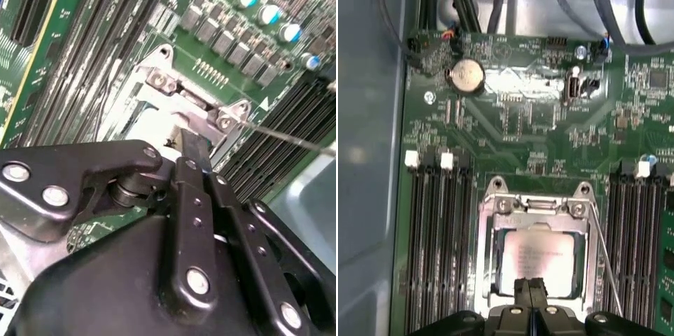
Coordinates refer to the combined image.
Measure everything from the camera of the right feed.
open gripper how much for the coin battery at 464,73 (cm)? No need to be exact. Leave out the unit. 2
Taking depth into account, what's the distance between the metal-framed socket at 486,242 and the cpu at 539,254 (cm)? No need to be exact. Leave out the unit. 3
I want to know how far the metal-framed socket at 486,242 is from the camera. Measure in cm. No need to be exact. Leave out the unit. 18
